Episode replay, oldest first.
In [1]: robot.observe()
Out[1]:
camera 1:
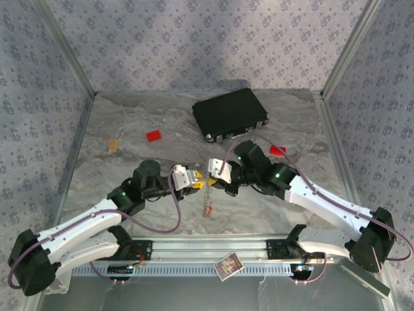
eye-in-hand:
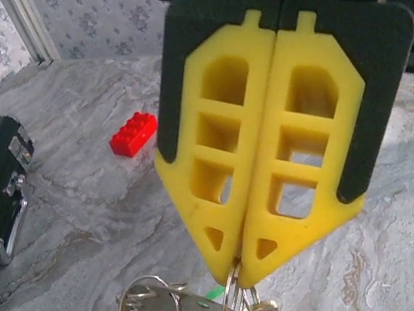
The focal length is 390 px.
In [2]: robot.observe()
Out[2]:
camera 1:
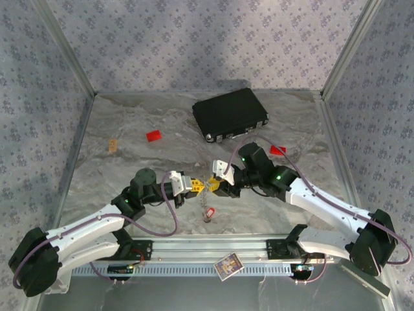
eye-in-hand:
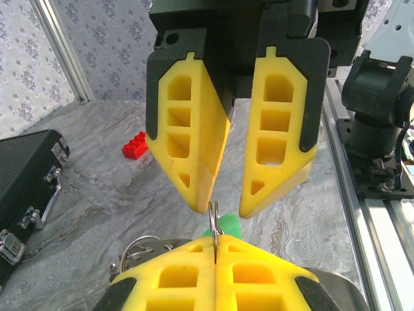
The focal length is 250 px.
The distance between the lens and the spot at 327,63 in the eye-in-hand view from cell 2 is 0.089 meters.
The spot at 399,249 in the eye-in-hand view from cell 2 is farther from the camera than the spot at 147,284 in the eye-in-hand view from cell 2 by 0.216 meters.
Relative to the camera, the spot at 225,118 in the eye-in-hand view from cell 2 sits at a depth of 0.144 meters.
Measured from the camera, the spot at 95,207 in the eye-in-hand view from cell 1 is 0.431 meters away.
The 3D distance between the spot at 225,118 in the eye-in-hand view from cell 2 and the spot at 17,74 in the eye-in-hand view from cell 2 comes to 0.736 meters.
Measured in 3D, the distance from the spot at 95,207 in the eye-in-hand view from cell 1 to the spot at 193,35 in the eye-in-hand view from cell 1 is 0.372 meters.
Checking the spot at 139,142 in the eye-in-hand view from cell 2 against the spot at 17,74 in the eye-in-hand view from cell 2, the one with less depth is the spot at 139,142 in the eye-in-hand view from cell 2.
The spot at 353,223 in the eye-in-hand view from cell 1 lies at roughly 0.348 meters from the camera.
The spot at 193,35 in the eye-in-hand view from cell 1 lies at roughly 0.090 meters from the camera.
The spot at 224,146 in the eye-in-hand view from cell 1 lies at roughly 0.108 meters from the camera.
